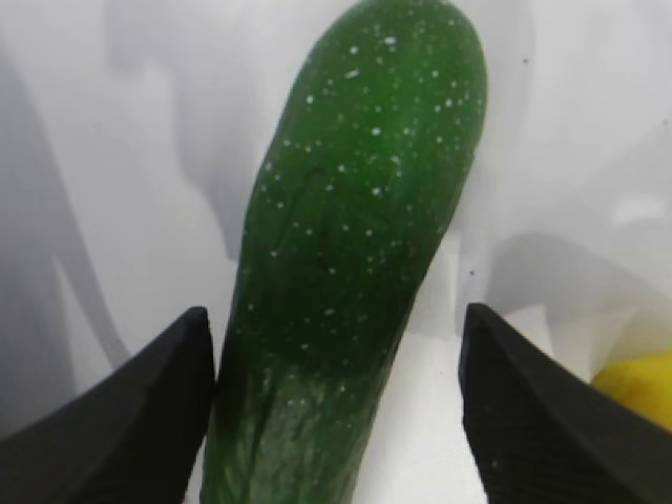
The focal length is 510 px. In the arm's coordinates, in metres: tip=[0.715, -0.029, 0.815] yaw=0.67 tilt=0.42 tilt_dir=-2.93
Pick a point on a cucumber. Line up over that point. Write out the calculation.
Cucumber: pixel (358, 242)
Spot straight below the gripper: (333, 341)
Error right in the image ≈ 0.012 m
Error up in the image ≈ 0.029 m
Image right, in the arm's axes = (cos(yaw), sin(yaw)) = (cos(0.67), sin(0.67)) = (0.784, 0.621)
Image up, in the arm's axes = (-sin(yaw), cos(yaw)) = (-0.621, 0.784)
Move = error right × image right + error up × image up = 0.012 × (0.784, 0.621) + 0.029 × (-0.621, 0.784) = (-0.009, 0.030) m
Goal = tip + move = (0.715, -0.029) + (-0.009, 0.030) = (0.706, 0.001) m
Distance to move = √((-0.009)² + 0.030²) = 0.031 m
Already lined up (within 0.02 m)? 0.031 ≥ 0.02, so no
